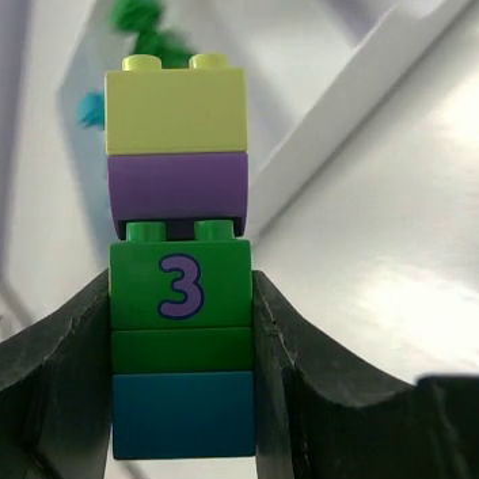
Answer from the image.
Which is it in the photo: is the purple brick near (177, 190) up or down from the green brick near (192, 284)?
up

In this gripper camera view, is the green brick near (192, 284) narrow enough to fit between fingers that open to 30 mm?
yes

